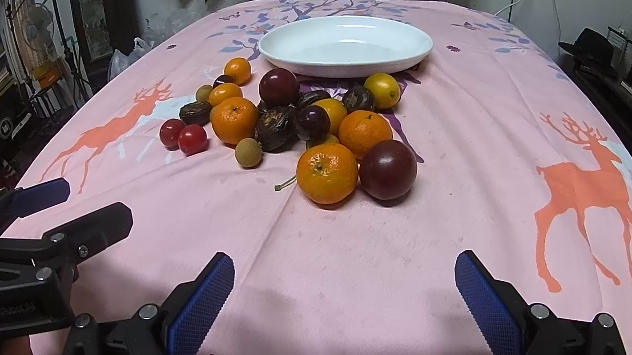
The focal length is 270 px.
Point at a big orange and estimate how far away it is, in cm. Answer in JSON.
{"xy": [327, 172], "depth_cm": 17.8}
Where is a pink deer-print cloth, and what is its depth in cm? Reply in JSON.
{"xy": [344, 338], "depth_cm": 12.9}
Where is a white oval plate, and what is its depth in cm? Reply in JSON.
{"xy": [340, 47], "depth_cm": 40.5}
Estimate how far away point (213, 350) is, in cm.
11.9
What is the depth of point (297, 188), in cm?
20.4
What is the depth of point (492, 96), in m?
0.296
